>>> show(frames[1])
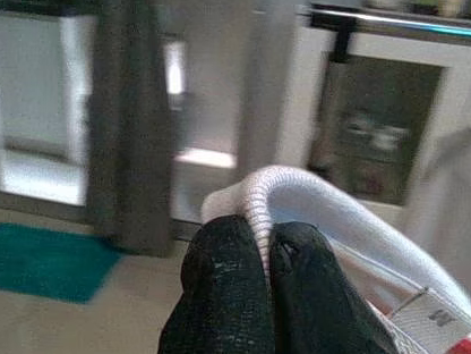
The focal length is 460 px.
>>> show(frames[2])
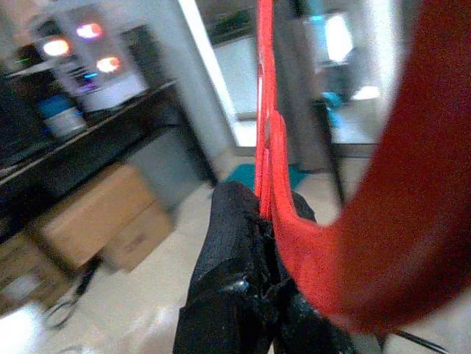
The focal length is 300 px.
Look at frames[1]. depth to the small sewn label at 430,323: 13.1 centimetres
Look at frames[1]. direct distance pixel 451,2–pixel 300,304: 121.4 centimetres
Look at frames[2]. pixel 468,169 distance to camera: 3.8 centimetres
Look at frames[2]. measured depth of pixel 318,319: 6.4 centimetres
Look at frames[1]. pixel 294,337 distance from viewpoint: 6.2 centimetres
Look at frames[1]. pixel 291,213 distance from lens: 10.9 centimetres
